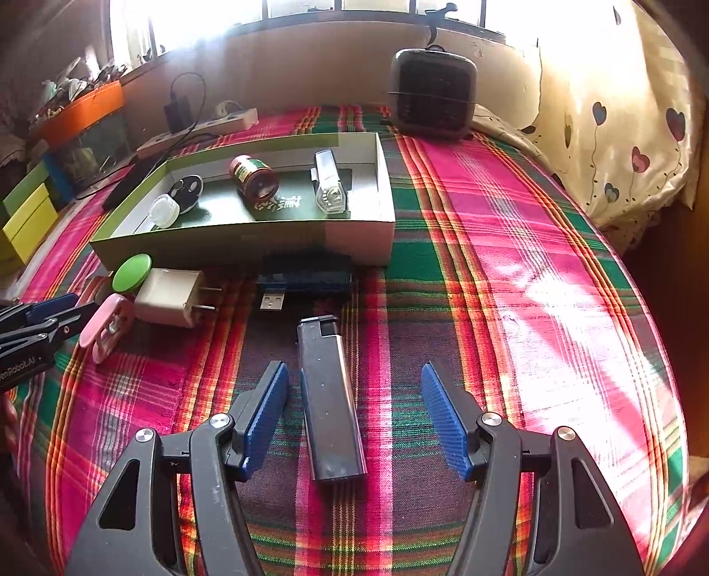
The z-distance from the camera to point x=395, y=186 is 9.0 inches.
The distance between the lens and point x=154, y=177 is 8.5 inches.
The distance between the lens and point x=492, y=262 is 6.7 inches.
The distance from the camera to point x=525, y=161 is 12.1 inches.
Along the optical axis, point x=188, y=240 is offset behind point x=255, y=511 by 2.5 inches.
